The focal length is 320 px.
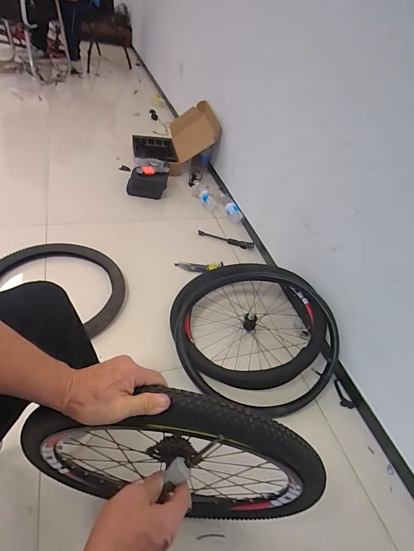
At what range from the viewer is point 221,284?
116.4 cm

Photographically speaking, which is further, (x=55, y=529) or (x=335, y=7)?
(x=55, y=529)

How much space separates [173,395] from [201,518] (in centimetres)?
52.8

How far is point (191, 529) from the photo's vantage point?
28.82 inches

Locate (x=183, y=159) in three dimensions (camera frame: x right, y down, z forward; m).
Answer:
(-0.132, -0.668, 1.837)

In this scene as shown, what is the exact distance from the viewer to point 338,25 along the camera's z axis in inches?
18.30

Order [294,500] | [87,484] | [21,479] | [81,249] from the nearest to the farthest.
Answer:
[294,500] < [87,484] < [21,479] < [81,249]

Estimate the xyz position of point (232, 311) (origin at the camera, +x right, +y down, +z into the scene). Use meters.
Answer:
(0.092, 0.127, 1.143)

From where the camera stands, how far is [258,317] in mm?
1104

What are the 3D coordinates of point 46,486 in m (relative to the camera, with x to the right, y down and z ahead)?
(-0.398, 0.523, 0.793)

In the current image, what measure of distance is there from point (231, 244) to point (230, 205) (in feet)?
0.870

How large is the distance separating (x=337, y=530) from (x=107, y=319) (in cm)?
84.3

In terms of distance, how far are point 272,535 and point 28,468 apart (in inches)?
23.38

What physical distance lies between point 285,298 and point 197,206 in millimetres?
750

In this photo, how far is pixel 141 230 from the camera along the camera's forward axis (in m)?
1.466

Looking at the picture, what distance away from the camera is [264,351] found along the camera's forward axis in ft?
3.549

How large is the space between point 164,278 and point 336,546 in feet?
3.112

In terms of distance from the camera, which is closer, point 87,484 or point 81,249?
point 87,484

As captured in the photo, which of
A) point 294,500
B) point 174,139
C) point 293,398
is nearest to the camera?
point 294,500

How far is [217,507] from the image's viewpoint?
711 mm

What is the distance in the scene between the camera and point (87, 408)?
37.4cm

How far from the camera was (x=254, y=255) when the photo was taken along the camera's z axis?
1353 mm
